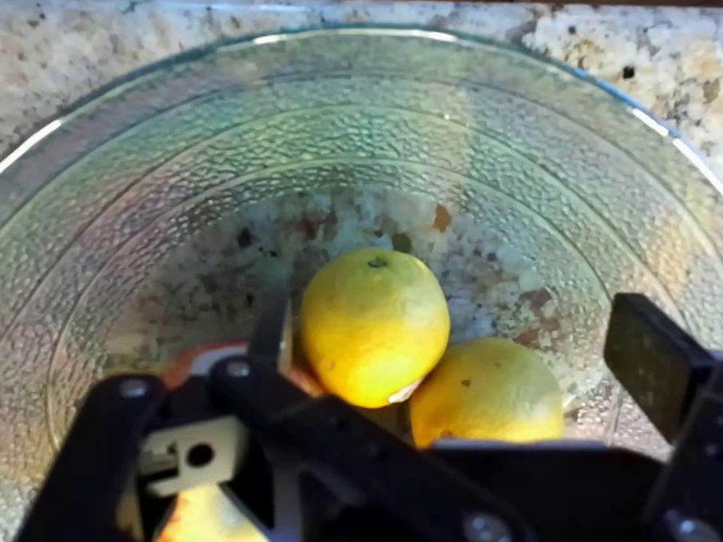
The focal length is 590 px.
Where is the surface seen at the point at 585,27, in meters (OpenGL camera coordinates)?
(0.098, 0.107, -0.261)

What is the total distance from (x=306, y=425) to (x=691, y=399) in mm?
87

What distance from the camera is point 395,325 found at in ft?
0.683

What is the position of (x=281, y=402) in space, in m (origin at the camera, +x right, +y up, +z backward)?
(-0.014, -0.023, -0.102)

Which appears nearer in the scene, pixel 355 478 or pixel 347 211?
pixel 355 478

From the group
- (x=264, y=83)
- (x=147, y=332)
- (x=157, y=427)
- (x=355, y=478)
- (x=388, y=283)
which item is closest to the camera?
(x=355, y=478)

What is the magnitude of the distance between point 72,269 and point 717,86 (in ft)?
0.937

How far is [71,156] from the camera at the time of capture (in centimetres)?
15.8

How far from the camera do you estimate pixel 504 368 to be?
22.2cm

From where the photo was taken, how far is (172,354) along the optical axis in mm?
263

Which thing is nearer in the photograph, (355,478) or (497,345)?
(355,478)

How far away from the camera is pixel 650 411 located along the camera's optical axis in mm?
142

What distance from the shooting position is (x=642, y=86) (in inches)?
10.60

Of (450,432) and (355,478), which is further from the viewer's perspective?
(450,432)

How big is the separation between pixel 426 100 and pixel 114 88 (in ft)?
0.302

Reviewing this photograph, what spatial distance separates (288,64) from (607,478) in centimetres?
12.6

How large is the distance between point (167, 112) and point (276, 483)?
0.112 metres

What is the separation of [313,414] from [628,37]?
24.7cm

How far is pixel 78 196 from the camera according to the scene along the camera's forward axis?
0.175 metres

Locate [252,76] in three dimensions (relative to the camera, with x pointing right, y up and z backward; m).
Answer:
(-0.030, 0.054, -0.161)

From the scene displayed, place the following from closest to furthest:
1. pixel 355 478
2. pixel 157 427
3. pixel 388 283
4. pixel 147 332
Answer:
pixel 355 478 → pixel 157 427 → pixel 388 283 → pixel 147 332

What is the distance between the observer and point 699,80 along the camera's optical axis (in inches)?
10.71

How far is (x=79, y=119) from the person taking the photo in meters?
0.146
